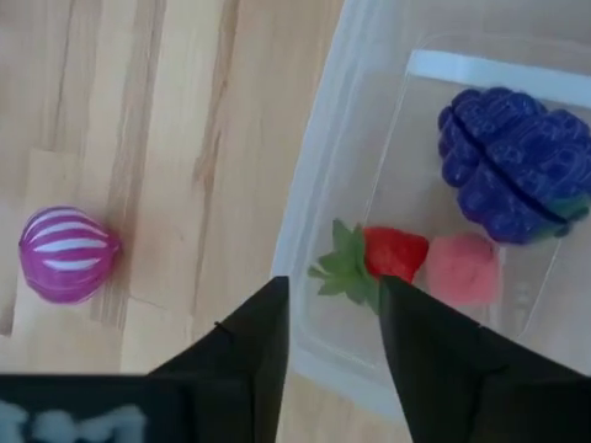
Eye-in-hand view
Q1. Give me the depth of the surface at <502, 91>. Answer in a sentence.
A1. The surface at <502, 91> has a depth from the camera of 15 cm.

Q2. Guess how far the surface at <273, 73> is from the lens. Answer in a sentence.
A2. The surface at <273, 73> has a depth from the camera of 20 cm.

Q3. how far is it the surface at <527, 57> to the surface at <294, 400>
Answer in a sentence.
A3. The Euclidean distance from the surface at <527, 57> to the surface at <294, 400> measures 19 cm.

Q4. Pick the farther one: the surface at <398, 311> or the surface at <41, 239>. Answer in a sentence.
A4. From the camera's viewpoint, the farther of the surface at <398, 311> and the surface at <41, 239> is the surface at <41, 239>.

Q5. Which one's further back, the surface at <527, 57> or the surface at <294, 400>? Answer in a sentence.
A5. Measured from the camera, the farther of the surface at <527, 57> and the surface at <294, 400> is the surface at <294, 400>.

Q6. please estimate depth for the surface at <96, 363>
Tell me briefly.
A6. The surface at <96, 363> is at a depth of 25 cm.

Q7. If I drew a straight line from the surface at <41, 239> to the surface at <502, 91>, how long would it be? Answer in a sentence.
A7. The straight-line distance between the surface at <41, 239> and the surface at <502, 91> is 22 cm.

